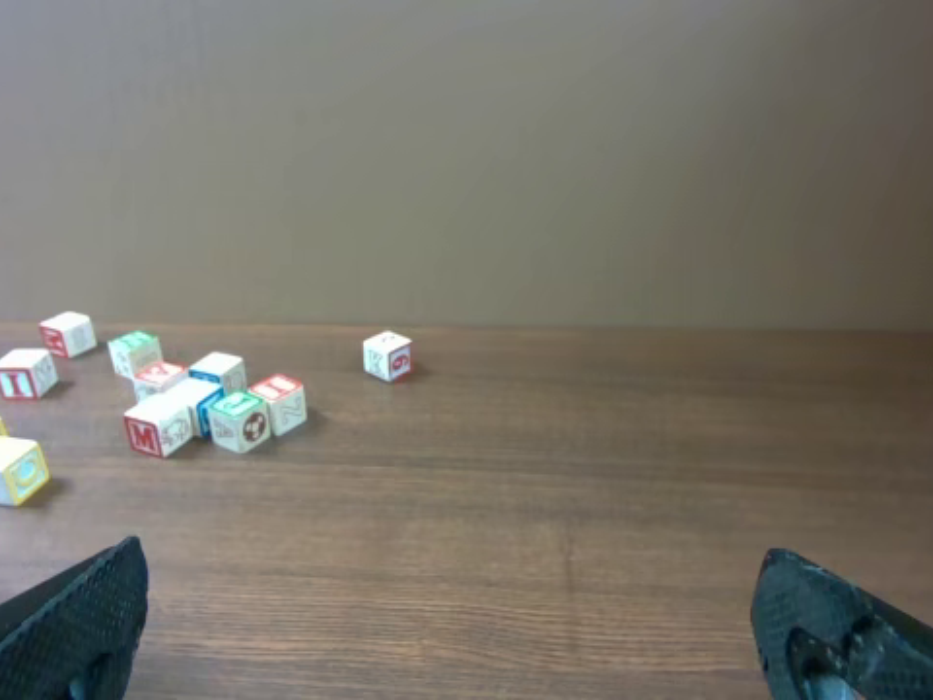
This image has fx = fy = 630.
Query: Along the approach direction, how far is the yellow-sided cube @ x=4, y=469 past the fingertips? Spell it out.
Result: Nine inches
Query: What's the sideways correction so the jaws line up with the green-sided wooden cube @ x=238, y=411? Spell it out.
Result: Six inches to the left
Query: Does the yellow-sided cube @ x=4, y=469 appear on the left or right relative to the tool tip?
Result: Left
Query: Would the hand remain short of the green-sided wooden cube @ x=238, y=411 following a 7 inches forward move along its axis? Reply YES or NO.
Result: YES
